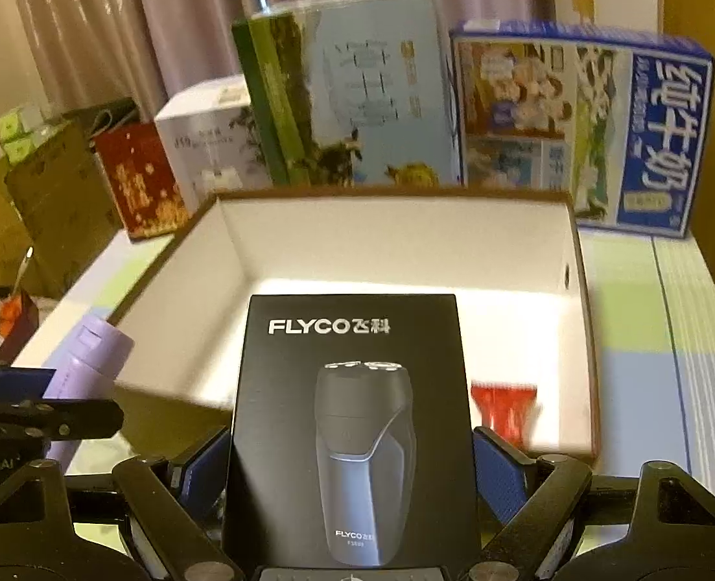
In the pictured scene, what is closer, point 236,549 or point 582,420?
point 236,549

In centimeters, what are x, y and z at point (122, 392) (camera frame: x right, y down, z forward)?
(-15.4, 6.5, 28.6)

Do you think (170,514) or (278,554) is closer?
(170,514)

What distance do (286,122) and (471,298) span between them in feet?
0.871

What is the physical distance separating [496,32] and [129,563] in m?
0.501

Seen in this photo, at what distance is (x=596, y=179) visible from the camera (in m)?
0.482

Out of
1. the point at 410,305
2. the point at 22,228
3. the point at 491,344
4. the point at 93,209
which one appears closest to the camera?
the point at 410,305

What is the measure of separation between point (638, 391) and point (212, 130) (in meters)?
0.507

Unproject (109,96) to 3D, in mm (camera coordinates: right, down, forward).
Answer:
(-934, -747, 1564)

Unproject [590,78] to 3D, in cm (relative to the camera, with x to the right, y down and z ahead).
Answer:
(23.2, -21.6, 41.3)

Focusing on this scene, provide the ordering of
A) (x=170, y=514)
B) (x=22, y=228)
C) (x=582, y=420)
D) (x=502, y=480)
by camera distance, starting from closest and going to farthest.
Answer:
1. (x=170, y=514)
2. (x=502, y=480)
3. (x=582, y=420)
4. (x=22, y=228)

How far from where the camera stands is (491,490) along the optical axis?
0.117 metres

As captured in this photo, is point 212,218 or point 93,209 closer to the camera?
point 212,218

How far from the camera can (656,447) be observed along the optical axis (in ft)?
1.013

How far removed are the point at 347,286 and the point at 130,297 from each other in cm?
22.4

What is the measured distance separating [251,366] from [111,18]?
5.508 ft

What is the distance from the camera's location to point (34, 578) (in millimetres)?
45

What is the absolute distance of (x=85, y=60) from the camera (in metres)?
1.489

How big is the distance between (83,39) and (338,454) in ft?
6.310

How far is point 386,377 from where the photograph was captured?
5.54 inches

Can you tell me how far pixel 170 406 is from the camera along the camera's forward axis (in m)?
0.277

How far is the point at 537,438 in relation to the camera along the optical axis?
1.105 feet

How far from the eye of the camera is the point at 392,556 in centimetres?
11.1
